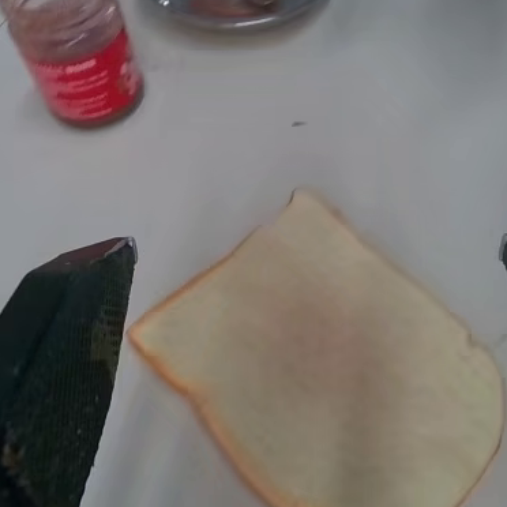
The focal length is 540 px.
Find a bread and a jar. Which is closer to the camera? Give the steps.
Bread: pixel (349, 397), depth ≈ 21.8 cm
Jar: pixel (59, 4), depth ≈ 25.8 cm
Compare the depths: 21.8 < 25.8
Closer to the camera: bread
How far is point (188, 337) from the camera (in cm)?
23.4
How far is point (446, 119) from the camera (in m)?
0.306
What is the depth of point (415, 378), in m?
0.222
